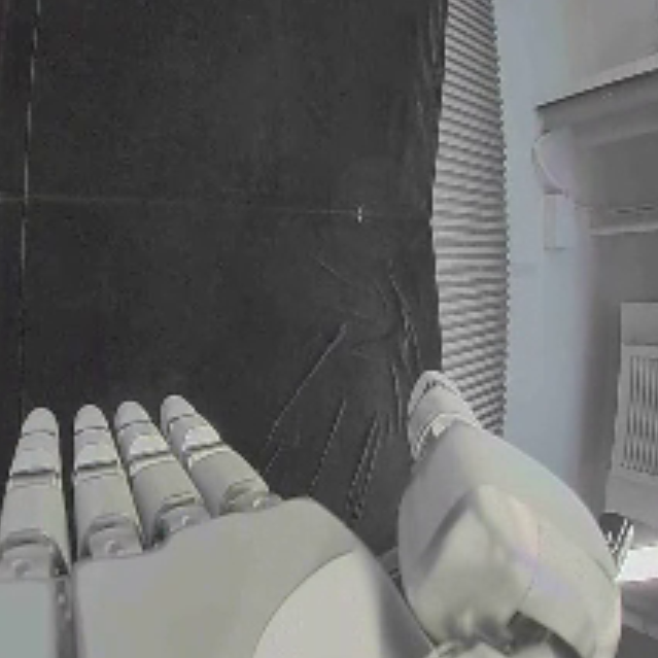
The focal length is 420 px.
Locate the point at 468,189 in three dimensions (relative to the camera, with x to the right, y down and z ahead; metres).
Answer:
(0.490, -0.377, 1.378)

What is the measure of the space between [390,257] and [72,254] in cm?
85.2

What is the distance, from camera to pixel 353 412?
3.882 ft

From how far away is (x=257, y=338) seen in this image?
3.289ft

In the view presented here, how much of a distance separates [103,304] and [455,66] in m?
1.251

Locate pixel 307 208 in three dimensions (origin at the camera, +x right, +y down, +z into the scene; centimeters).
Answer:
(-5.4, -24.5, 104.0)

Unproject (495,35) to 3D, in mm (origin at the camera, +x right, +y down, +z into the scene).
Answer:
(658, -872, 1359)

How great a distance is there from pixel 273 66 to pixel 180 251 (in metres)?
0.428

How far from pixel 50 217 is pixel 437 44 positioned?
1.215 m

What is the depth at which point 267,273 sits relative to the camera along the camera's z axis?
1000mm

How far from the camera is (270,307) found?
1.012 m

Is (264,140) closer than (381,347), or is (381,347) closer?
(264,140)

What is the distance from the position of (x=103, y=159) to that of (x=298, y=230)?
0.488 meters

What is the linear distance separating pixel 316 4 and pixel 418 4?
41.6cm

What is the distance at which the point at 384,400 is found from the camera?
1246 millimetres

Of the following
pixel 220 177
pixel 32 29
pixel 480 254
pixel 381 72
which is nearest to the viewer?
pixel 32 29

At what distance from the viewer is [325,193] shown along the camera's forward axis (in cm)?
107.1

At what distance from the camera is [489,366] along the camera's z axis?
153.6cm

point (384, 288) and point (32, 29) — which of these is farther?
point (384, 288)

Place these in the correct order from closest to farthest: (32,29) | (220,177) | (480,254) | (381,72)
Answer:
(32,29), (220,177), (381,72), (480,254)

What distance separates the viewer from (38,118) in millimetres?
649

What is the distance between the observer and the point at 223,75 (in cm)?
85.6

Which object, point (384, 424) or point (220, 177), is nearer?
point (220, 177)
